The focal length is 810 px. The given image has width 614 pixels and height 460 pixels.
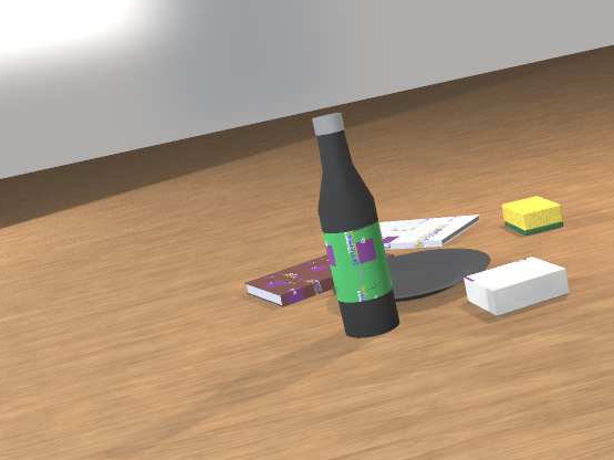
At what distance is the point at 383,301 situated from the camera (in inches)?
33.12

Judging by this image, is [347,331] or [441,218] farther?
[441,218]

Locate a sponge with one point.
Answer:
(532, 216)

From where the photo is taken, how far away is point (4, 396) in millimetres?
934

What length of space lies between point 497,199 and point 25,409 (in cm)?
83.1

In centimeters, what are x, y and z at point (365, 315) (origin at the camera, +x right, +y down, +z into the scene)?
(6.1, 8.9, 83.9)

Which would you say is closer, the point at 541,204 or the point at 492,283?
the point at 492,283

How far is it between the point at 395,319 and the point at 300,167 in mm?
1627

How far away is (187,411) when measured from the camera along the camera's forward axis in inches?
29.97

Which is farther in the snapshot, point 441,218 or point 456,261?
point 441,218

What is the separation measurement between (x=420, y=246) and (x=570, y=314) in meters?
0.41

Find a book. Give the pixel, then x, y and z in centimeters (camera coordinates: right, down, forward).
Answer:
(425, 231), at (17.9, 0.2, 121.8)

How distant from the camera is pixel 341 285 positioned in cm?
84.4

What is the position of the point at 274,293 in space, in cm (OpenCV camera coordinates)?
(-4.0, 8.1, 104.0)

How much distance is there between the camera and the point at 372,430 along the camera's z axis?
24.88 inches

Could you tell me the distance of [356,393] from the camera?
711 millimetres

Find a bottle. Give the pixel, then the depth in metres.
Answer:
[353, 237], 0.823 metres

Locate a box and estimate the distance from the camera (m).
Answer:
(516, 285), 0.816 m

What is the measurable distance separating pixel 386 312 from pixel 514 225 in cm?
37.0

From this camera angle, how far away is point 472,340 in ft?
2.52

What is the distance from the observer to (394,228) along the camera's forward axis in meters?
1.29
